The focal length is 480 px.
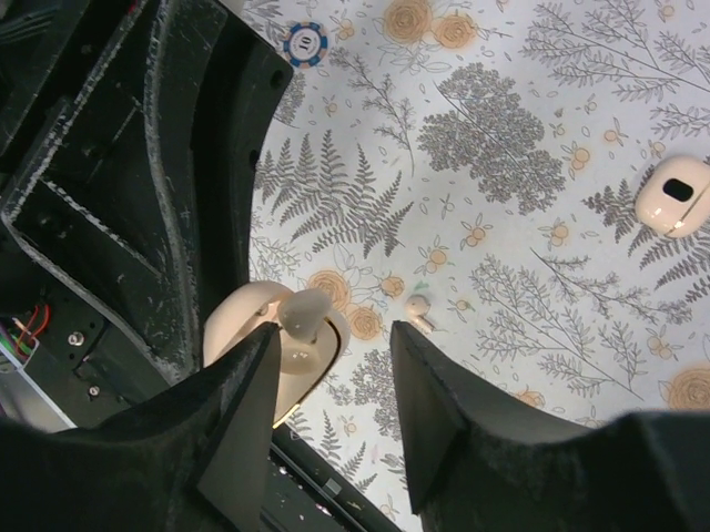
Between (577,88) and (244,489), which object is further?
(577,88)

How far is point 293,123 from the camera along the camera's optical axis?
1.381ft

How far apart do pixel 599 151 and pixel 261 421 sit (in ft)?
1.164

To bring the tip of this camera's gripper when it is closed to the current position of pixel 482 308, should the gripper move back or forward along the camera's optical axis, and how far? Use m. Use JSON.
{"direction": "forward", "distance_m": 0.238}

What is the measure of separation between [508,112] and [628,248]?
0.138 m

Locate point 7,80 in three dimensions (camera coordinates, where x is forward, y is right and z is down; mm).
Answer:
(171, -129, -69)

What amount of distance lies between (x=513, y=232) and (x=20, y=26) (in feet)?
1.086

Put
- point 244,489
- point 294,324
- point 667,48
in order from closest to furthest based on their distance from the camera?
point 244,489 → point 294,324 → point 667,48

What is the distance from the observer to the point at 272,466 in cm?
42.3

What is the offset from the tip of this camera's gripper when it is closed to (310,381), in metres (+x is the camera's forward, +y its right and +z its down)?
(0.015, -0.009, 0.020)

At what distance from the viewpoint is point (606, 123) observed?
36.8 centimetres

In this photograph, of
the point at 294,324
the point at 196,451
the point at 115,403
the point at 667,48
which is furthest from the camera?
the point at 115,403

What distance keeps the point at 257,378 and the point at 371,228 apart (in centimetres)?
31.0

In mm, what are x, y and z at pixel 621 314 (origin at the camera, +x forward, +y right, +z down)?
(365, 200, 36)

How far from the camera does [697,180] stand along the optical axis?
33.4 cm

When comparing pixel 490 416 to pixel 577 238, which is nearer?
pixel 490 416

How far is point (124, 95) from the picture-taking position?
15.0cm

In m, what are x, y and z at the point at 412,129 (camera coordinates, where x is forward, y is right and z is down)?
(0.399, 0.047, -0.113)

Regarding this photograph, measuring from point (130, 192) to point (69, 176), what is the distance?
0.021 metres

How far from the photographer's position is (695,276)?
0.355 meters

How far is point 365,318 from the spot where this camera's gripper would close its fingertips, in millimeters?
259

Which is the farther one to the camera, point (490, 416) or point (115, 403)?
point (115, 403)

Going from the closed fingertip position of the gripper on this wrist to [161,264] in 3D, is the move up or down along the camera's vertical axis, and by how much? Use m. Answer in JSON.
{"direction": "up", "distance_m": 0.021}

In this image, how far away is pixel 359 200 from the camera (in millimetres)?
408

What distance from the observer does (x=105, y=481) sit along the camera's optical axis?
43 millimetres

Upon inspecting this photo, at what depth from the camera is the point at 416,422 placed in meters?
0.099

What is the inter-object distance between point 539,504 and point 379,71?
40.4 cm
